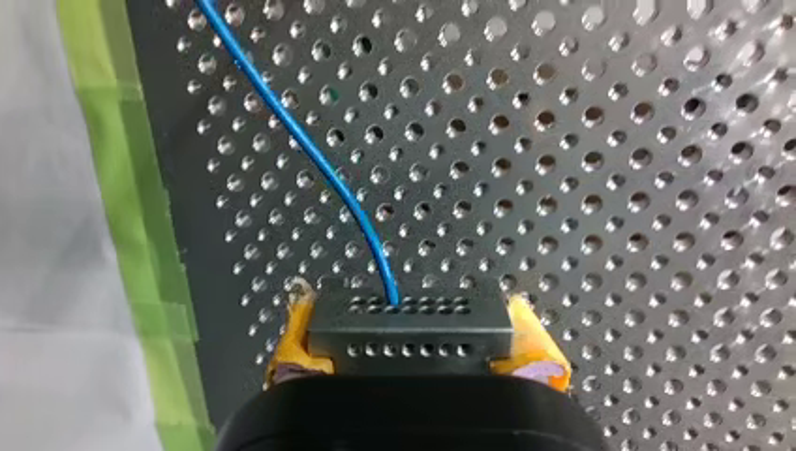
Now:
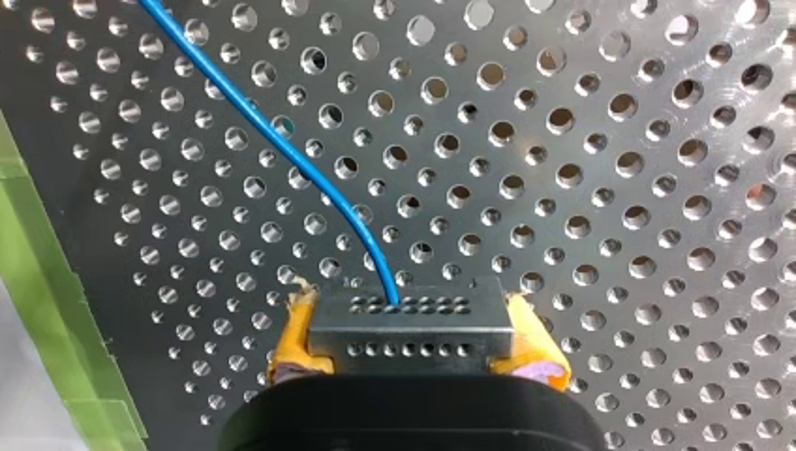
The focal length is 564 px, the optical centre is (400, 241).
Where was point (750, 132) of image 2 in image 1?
[735, 146]
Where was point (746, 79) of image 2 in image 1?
[738, 105]
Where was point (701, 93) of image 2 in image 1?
[703, 110]
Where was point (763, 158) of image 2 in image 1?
[742, 168]
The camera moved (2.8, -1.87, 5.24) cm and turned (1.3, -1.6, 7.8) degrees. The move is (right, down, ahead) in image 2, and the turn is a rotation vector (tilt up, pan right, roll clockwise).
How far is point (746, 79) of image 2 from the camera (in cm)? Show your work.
Match in image 1: (738, 105)
Lens distortion: small
With the camera's turn undone = (738, 105) rotated by (-1.3, 1.6, -7.8) degrees = (736, 70)
Shift in x = 736 - 746 = -10 px
Pixels from centre = 736 - 400 = 336 px
Depth = (focal length * move right - pixels from centre * move ahead) / shift = (564 * 2.8 - 336 * 5.24) / (-10) = (1579.2 - 1760.64) / (-10) = -181.44 / (-10) = 18.1 cm
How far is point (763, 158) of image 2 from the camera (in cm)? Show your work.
Match in image 1: (742, 168)
Lens distortion: small
With the camera's turn undone = (742, 168) rotated by (-1.3, 1.6, -7.8) degrees = (750, 132)
Shift in y = 132 - 158 = -26 px
Pixels from centre = 132 - 241 = -109 px
Depth = (focal length * move down - pixels from centre * move ahead) / shift = (564 * (-1.87) - (-109) * 5.24) / (-26) = (-1054.68 - (-571.16)) / (-26) = -483.52 / (-26) = 18.6 cm
